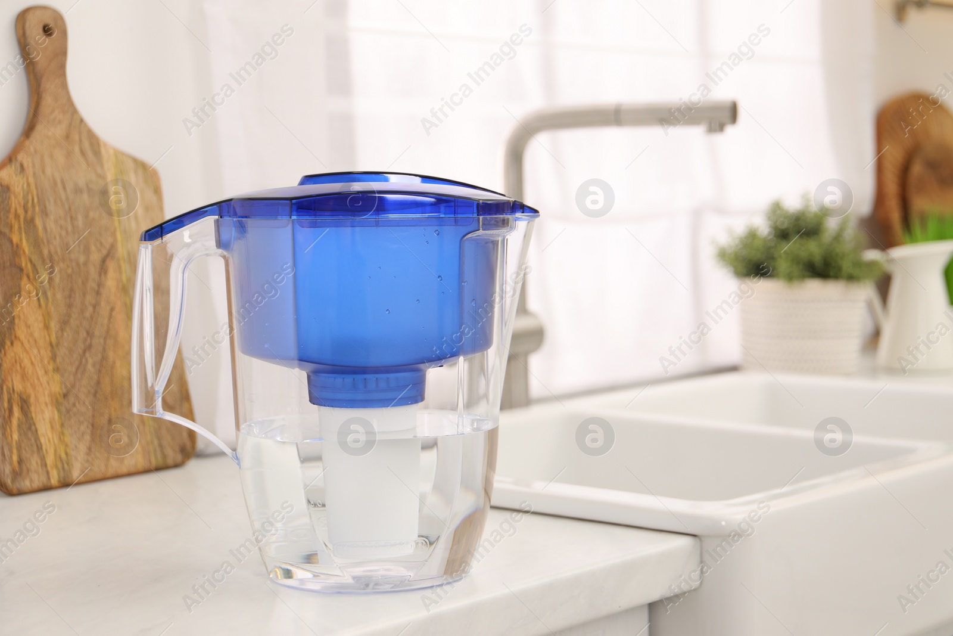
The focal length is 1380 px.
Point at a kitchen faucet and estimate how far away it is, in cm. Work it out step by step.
Position in the image: (514, 189)
Endpoints: (503, 406), (631, 106)
Apparent size = sqrt((631 - 503)^2 + (406 - 106)^2) = 326 px
Real size ≈ 30.0 cm
Distance = focal length * real size / apparent size = 1380 * 30.0 / 326 = 127.0 cm
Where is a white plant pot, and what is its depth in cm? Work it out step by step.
Position in the image: (804, 326)
Endpoints: (741, 333), (862, 319)
Apparent size = sqrt((862 - 741)^2 + (333 - 319)^2) = 122 px
Real size ≈ 13.8 cm
Distance = focal length * real size / apparent size = 1380 * 13.8 / 122 = 156.1 cm
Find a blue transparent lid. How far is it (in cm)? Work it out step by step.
Position in the image: (355, 201)
Endpoints: (143, 233), (535, 210)
Apparent size = sqrt((535 - 143)^2 + (233 - 210)^2) = 393 px
Real size ≈ 23.6 cm
Distance = focal length * real size / apparent size = 1380 * 23.6 / 393 = 82.9 cm
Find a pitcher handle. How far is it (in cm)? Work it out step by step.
Position in the image: (145, 319)
Endpoints: (158, 416), (177, 229)
Apparent size = sqrt((177 - 158)^2 + (416 - 229)^2) = 188 px
Real size ≈ 12.1 cm
Distance = focal length * real size / apparent size = 1380 * 12.1 / 188 = 88.8 cm
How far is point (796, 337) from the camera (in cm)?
155.7
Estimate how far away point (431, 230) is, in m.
0.828
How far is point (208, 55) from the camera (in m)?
1.171
